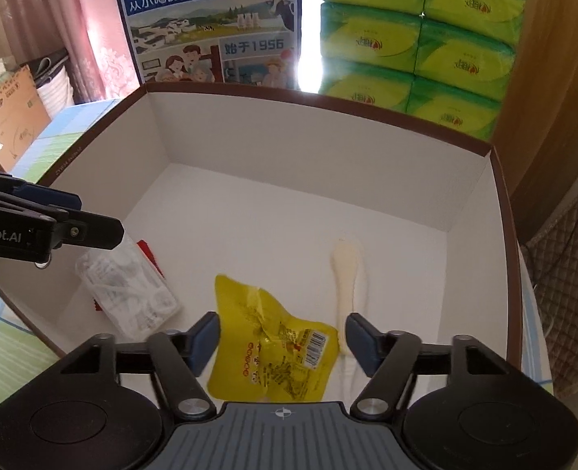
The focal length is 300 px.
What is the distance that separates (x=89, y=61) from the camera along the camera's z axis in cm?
107.1

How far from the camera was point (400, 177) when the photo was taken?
0.27 meters

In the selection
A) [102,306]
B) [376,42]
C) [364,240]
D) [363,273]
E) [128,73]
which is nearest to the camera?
[102,306]

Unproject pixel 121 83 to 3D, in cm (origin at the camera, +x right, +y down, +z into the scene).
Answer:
(-85.0, -78.3, 125.3)

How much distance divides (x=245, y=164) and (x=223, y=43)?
0.17 metres

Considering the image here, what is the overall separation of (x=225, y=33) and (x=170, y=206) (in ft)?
0.76

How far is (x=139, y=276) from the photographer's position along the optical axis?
0.22 metres

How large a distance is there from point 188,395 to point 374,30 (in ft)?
1.38

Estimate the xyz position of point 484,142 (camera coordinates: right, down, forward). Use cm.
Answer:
(16.0, -7.7, 20.5)

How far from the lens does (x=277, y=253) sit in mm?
284

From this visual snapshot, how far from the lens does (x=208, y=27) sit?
1.017 feet

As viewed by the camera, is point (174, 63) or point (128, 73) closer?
point (174, 63)

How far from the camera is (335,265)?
27.5 cm

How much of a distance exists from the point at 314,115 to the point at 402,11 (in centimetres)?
21.8

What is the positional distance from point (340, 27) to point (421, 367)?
0.40 metres

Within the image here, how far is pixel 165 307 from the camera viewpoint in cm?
22.0

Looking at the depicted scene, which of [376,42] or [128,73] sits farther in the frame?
[128,73]

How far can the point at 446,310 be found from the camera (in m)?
0.23

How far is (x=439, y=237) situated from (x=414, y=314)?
0.305ft

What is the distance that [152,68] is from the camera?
33.9 cm

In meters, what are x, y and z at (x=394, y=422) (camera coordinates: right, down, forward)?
(0.022, 0.039, 0.052)

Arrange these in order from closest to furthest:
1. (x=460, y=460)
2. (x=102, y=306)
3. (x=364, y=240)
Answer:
(x=460, y=460)
(x=102, y=306)
(x=364, y=240)

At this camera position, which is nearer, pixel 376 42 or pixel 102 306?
pixel 102 306
